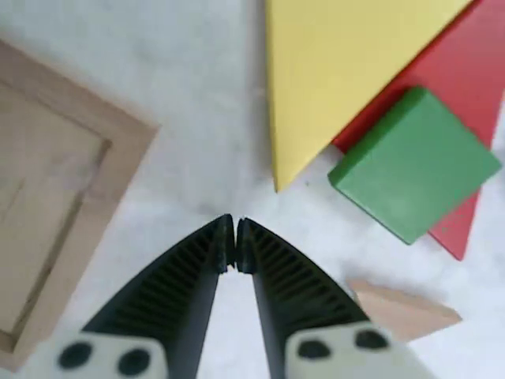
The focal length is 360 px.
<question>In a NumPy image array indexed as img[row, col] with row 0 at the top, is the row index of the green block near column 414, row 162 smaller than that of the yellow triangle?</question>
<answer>no</answer>
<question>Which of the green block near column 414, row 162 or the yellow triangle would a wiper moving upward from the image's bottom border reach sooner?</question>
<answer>the green block</answer>
